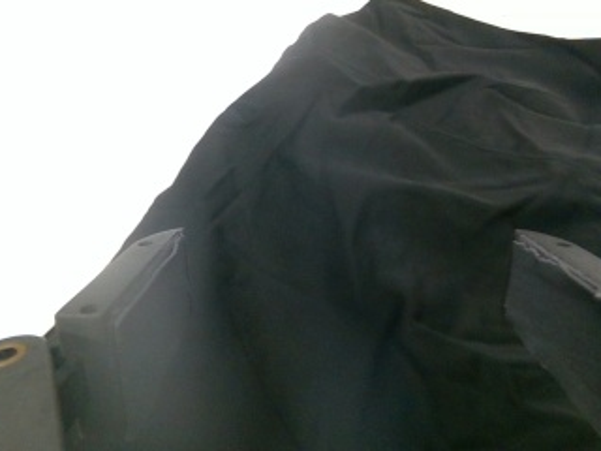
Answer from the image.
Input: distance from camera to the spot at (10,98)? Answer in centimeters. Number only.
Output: 23.9
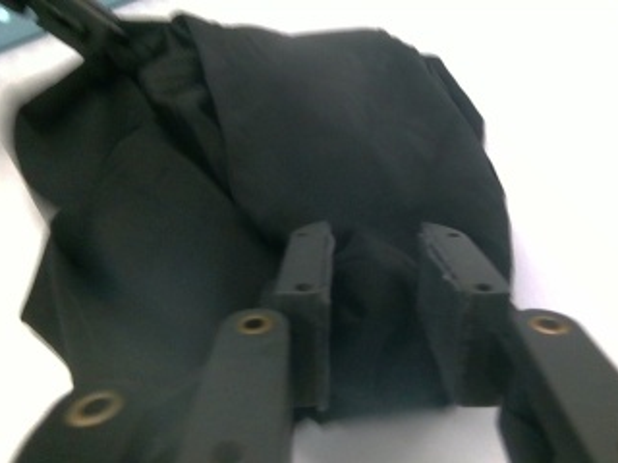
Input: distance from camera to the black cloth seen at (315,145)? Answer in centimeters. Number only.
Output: 16.9
